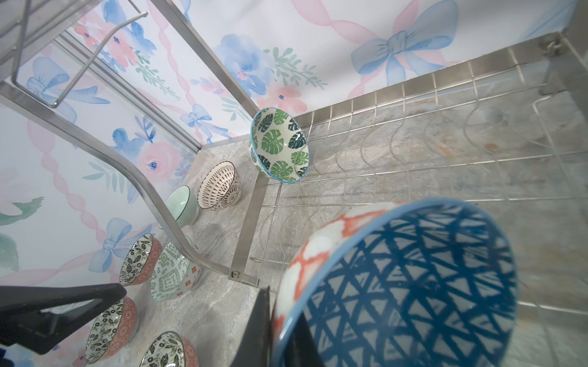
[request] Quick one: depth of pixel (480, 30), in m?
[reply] 0.281 m
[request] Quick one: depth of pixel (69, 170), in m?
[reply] 0.536 m
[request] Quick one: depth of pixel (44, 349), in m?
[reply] 0.159 m
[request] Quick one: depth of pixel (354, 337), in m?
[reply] 0.111 m
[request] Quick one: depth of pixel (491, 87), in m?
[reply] 0.284 m
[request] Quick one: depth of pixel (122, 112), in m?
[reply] 0.633 m
